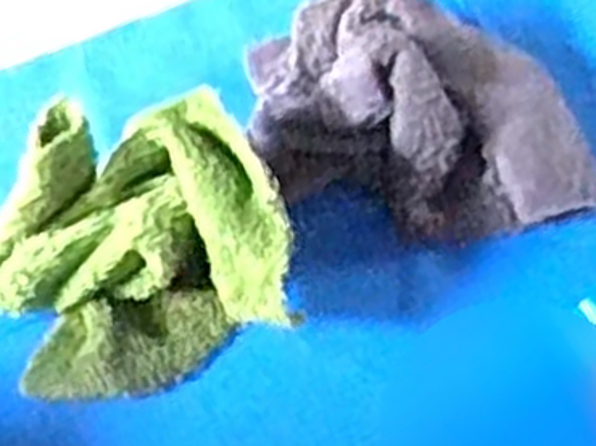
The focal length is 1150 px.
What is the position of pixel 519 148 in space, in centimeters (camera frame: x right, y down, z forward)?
(7.0, -2.3, 36.8)

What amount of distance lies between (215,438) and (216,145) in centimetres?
8.2

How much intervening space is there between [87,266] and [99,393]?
0.036 m

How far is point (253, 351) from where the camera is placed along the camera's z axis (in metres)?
0.335

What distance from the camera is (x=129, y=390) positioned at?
0.321 meters

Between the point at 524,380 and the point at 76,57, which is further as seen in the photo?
the point at 76,57

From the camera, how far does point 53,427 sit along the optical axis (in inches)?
12.40

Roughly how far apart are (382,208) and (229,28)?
8.8cm

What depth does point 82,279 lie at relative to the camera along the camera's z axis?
320 mm

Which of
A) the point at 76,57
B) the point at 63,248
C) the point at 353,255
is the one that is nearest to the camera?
the point at 63,248

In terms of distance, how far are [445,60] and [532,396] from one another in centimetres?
11.1

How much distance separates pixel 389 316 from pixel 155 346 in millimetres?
71

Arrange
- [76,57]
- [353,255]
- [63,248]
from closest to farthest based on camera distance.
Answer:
[63,248] < [353,255] < [76,57]

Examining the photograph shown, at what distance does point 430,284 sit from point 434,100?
0.185 ft

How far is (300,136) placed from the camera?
1.198ft

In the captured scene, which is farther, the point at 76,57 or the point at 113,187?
the point at 76,57

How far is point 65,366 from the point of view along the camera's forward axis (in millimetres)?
319

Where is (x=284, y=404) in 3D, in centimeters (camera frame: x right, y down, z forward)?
(-0.4, 5.2, 32.9)

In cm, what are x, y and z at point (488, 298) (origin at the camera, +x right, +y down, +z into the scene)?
(5.8, 2.3, 34.9)

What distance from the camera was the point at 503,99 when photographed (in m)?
0.371

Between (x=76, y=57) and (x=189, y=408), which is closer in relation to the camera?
(x=189, y=408)

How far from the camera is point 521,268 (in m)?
0.356

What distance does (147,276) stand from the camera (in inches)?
12.72
